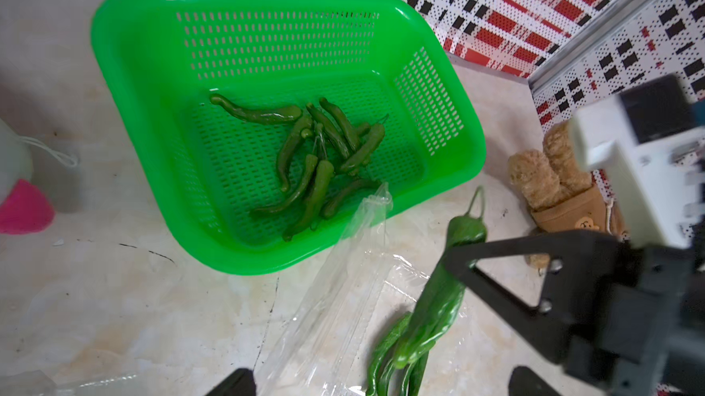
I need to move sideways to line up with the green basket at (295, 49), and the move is 11.1 centimeters left.
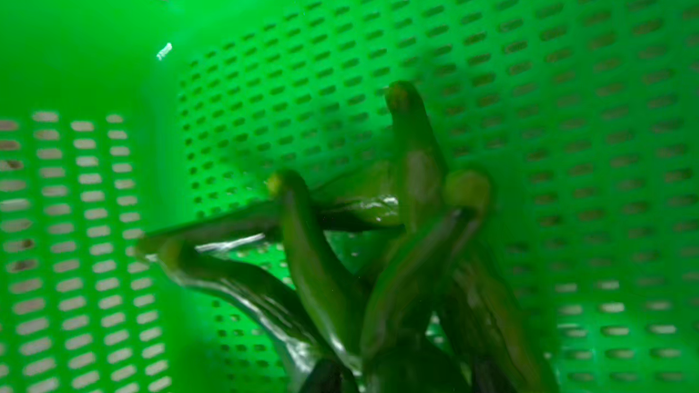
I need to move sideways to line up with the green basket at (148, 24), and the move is 11.8 centimeters left.
